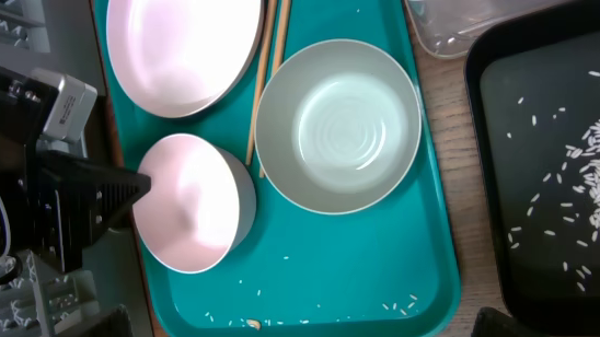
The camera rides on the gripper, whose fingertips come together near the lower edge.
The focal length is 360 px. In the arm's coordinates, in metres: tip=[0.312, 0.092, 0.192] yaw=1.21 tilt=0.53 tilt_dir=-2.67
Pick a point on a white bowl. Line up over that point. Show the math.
White bowl: pixel (180, 42)
Spot straight below the gripper: (402, 222)
Error right in the picture ≈ -0.218 m
Error up in the picture ≈ 0.165 m
Picture right, in the arm's axes = (cos(yaw), sin(yaw)) = (cos(1.21), sin(1.21)) = (0.353, 0.936)
Picture up, in the arm's axes = (-sin(yaw), cos(yaw)) = (-0.936, 0.353)
Move = error right · picture right + error up · picture up = -0.218 · (0.353, 0.936) + 0.165 · (-0.936, 0.353) = (-0.231, -0.146) m
Goal = tip + move = (0.312, 0.092) + (-0.231, -0.146) = (0.081, -0.054) m
Distance to move = √((-0.231)² + (-0.146)²) = 0.273 m
Already lined up (within 0.02 m)? 0.273 ≥ 0.02, so no
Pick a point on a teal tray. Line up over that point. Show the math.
Teal tray: pixel (309, 278)
Spot straight below the gripper: (402, 222)
Error right in the picture ≈ -0.078 m
Error up in the picture ≈ -0.055 m
Picture right, in the arm's axes = (cos(yaw), sin(yaw)) = (cos(1.21), sin(1.21)) = (0.353, 0.936)
Picture up, in the arm's axes = (-sin(yaw), cos(yaw)) = (-0.936, 0.353)
Move = error right · picture right + error up · picture up = -0.078 · (0.353, 0.936) + (-0.055) · (-0.936, 0.353) = (0.024, -0.092) m
Goal = tip + move = (0.312, 0.092) + (0.024, -0.092) = (0.336, 0.000) m
Distance to move = √(0.024² + (-0.092)²) = 0.095 m
Already lined up (within 0.02 m)? 0.095 ≥ 0.02, so no
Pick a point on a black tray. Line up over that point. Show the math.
Black tray: pixel (535, 55)
Spot straight below the gripper: (402, 222)
Error right in the picture ≈ 0.082 m
Error up in the picture ≈ 0.117 m
Picture right, in the arm's axes = (cos(yaw), sin(yaw)) = (cos(1.21), sin(1.21)) = (0.353, 0.936)
Picture up, in the arm's axes = (-sin(yaw), cos(yaw)) = (-0.936, 0.353)
Move = error right · picture right + error up · picture up = 0.082 · (0.353, 0.936) + 0.117 · (-0.936, 0.353) = (-0.081, 0.118) m
Goal = tip + move = (0.312, 0.092) + (-0.081, 0.118) = (0.231, 0.210) m
Distance to move = √((-0.081)² + 0.118²) = 0.143 m
Already lined up (within 0.02 m)? 0.143 ≥ 0.02, so no
